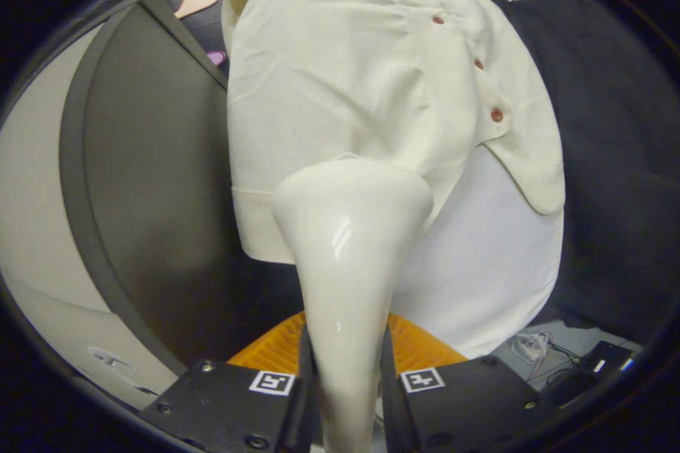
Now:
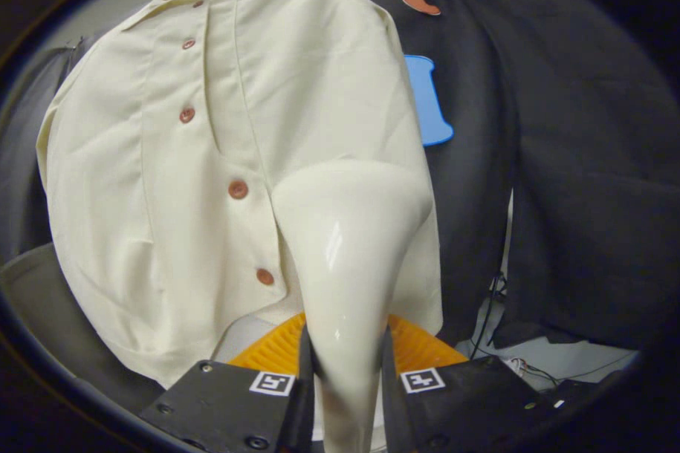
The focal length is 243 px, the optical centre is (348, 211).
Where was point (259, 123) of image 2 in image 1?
[480, 53]
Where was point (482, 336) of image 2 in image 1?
hidden
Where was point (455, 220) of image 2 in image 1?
hidden
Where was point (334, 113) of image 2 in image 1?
[509, 65]
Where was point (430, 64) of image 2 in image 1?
hidden
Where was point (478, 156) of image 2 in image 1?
hidden
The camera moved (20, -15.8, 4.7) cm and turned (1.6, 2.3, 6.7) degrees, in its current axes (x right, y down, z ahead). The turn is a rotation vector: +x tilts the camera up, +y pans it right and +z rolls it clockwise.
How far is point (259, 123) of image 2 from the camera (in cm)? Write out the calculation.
In image 1: (480, 53)
Lens distortion: too large to triangulate
Estimated depth ≈ 17.3 cm
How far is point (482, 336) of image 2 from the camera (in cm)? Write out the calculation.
In image 1: hidden, so can't triangulate
Estimated depth ≈ 104.8 cm
